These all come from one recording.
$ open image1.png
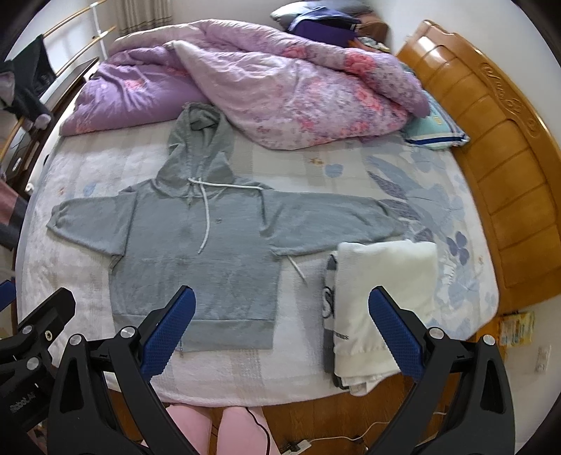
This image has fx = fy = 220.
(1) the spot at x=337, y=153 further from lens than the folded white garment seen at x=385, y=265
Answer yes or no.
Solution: yes
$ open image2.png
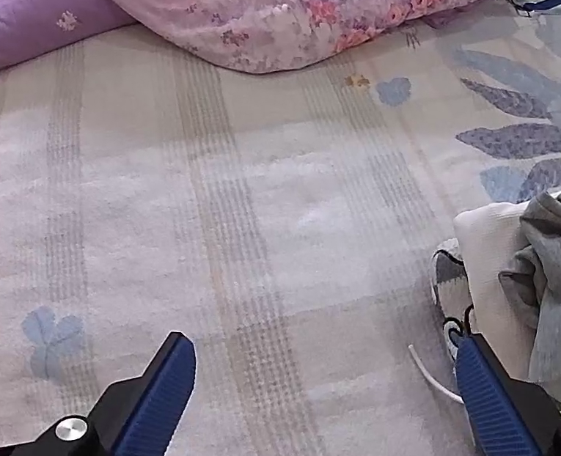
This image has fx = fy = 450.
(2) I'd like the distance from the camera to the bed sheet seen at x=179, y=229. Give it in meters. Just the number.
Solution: 0.550
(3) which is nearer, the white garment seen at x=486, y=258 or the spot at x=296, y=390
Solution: white garment seen at x=486, y=258
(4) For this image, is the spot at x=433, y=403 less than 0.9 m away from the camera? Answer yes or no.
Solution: yes
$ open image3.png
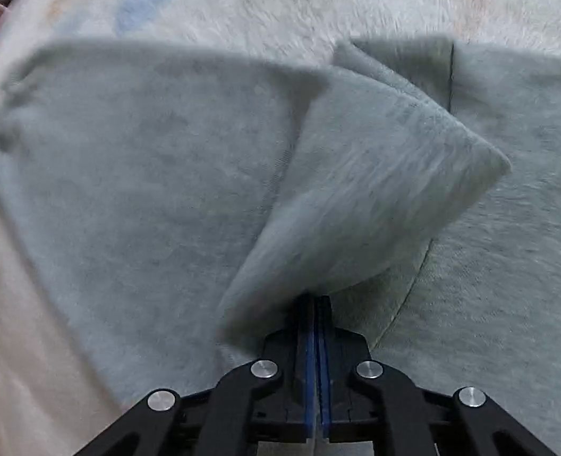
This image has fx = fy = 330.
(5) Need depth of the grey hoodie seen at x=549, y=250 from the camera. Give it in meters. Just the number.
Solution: 0.110
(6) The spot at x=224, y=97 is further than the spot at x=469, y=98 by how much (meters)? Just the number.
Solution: 0.035
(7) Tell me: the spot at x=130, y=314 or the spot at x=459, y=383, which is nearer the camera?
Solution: spot at x=459, y=383
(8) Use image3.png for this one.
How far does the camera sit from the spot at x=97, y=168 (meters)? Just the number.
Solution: 0.189
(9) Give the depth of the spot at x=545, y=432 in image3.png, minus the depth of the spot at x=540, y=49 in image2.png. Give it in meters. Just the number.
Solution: -0.718
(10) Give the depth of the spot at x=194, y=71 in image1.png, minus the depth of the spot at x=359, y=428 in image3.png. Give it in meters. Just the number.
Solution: 0.663
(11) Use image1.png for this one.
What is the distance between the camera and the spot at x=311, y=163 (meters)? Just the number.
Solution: 0.839
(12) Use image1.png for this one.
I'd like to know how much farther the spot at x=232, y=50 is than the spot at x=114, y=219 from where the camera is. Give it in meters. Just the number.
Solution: 0.329
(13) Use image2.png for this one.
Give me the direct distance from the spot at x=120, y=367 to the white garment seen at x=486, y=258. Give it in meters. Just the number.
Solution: 0.396
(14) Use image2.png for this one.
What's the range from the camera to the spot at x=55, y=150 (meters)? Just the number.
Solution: 0.603
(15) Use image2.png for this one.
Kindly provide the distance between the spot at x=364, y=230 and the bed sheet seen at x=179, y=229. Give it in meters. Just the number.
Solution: 0.228
